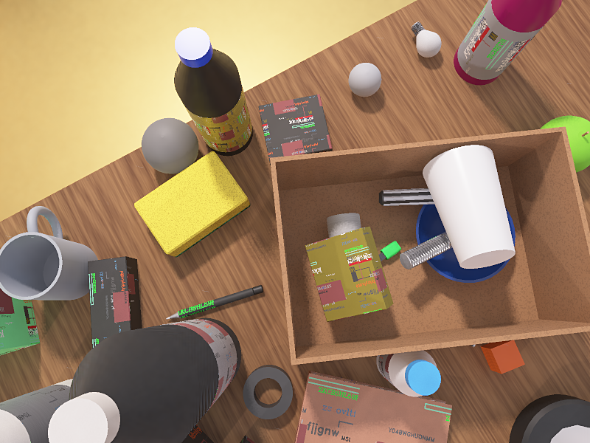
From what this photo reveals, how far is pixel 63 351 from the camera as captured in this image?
1.748 feet

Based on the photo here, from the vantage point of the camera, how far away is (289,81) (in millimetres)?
592

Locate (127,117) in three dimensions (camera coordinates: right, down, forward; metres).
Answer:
(-0.492, -0.305, 1.322)

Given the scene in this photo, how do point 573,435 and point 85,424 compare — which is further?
point 573,435

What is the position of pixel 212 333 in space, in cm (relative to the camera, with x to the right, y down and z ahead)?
(-7.9, 10.7, 42.9)

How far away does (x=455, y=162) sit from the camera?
0.45 meters

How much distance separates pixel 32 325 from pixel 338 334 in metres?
0.36

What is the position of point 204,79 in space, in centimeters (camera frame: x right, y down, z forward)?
(-8.2, -12.9, 40.8)

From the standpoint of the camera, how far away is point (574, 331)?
418mm

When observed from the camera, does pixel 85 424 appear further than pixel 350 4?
No

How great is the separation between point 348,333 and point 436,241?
0.15m

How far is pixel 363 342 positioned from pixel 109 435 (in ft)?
1.04

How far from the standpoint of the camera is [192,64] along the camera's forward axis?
1.266 feet

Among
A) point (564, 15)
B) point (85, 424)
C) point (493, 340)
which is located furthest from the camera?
point (564, 15)

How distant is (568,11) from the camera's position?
23.94 inches

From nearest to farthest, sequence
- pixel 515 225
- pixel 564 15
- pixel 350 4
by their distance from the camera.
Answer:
pixel 515 225
pixel 564 15
pixel 350 4

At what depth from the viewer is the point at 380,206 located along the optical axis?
22.00 inches

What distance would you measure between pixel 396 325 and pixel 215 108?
12.65 inches

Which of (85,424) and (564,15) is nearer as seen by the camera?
(85,424)

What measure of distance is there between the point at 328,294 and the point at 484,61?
0.34 meters

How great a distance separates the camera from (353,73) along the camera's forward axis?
0.56 m

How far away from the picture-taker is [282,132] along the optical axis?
0.55 meters

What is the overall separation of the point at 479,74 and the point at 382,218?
21.9cm
